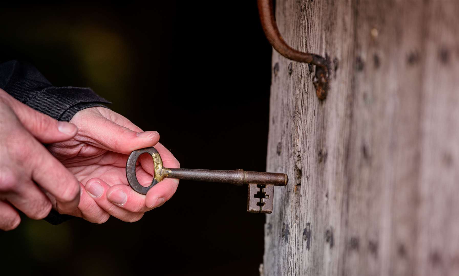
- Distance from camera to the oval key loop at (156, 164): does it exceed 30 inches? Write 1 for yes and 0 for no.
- 0
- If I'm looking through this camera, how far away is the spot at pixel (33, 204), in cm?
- It's roughly 42.3 centimeters from the lens.
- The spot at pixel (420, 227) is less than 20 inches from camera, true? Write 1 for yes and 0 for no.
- 1
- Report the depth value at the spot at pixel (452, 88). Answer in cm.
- Estimated at 30.7 centimeters.
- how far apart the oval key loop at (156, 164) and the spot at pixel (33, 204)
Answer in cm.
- It's about 9.9 centimeters.
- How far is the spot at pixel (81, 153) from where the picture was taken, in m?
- The spot at pixel (81, 153) sits about 0.530 meters away.
